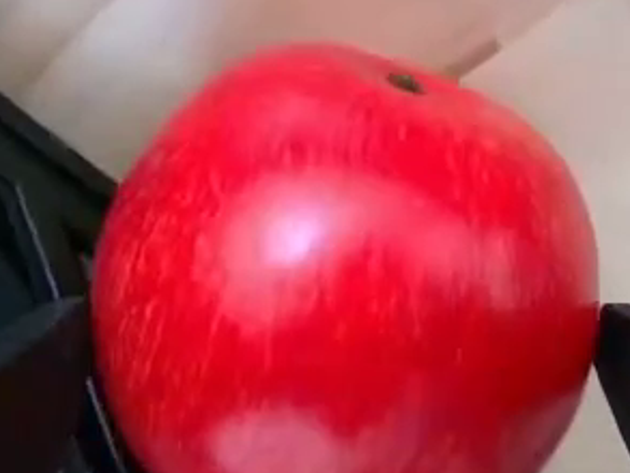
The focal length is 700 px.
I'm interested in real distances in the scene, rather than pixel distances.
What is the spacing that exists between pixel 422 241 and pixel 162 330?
0.04m

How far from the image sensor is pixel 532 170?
103 millimetres

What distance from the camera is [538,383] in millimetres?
100

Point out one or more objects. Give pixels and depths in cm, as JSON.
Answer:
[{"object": "red apple", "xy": [342, 295], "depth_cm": 9.1}]

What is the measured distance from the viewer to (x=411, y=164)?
9.5 cm

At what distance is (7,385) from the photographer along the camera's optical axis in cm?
8.0

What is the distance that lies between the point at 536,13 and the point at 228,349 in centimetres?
9.5

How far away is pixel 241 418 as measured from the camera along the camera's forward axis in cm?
9.5

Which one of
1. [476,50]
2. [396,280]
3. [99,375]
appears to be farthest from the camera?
[476,50]

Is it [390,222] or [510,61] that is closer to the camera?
[390,222]

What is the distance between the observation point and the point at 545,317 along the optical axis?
98 millimetres

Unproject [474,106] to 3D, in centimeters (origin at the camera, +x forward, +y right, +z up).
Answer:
(10.8, 2.4, 2.0)

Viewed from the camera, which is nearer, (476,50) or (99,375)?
(99,375)

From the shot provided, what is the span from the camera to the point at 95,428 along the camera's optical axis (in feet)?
0.42

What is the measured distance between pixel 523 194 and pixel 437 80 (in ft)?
0.08

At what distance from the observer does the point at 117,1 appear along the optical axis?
0.467 ft

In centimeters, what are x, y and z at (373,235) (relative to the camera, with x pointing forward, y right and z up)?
(9.1, 0.7, 0.0)

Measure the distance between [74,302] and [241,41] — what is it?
0.07m
